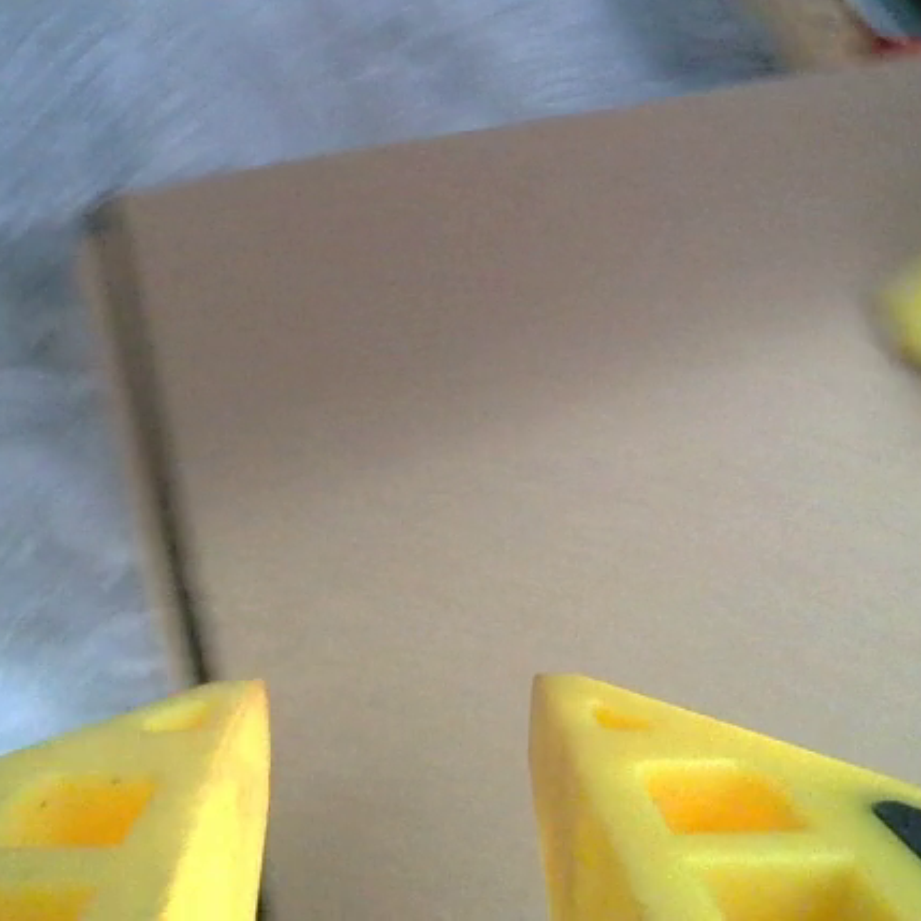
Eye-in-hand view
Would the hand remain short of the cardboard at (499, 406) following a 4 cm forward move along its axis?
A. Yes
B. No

A

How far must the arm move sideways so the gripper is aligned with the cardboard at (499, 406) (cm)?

1.9 cm right

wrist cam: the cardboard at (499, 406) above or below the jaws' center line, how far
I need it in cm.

0.4 cm up

